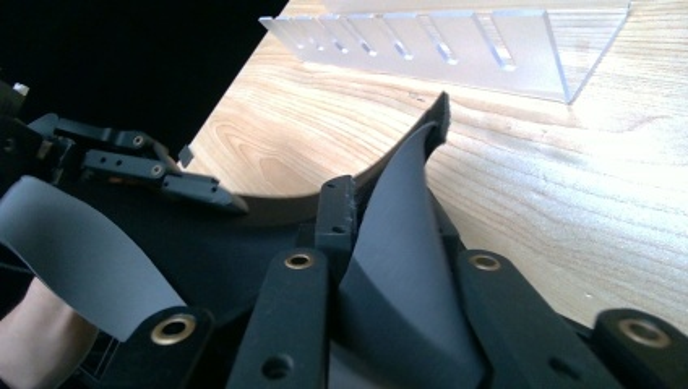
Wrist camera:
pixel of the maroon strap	can't see any maroon strap
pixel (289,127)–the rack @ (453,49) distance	19.9cm
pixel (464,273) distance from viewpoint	7.4cm
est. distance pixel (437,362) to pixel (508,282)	2.2cm
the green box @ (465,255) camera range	not in this picture
